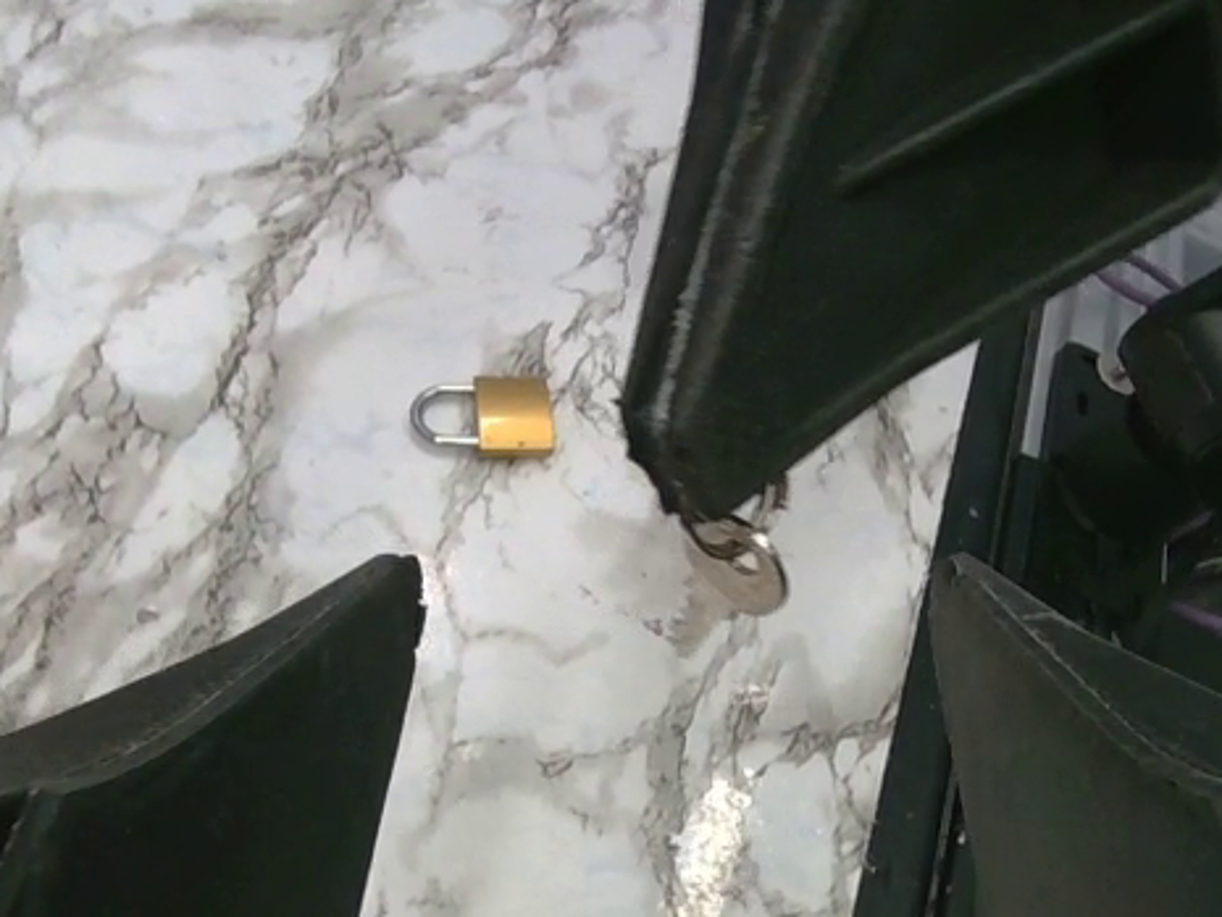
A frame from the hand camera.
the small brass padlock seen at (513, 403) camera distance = 43.3 cm
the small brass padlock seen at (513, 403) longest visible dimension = 5.7 cm
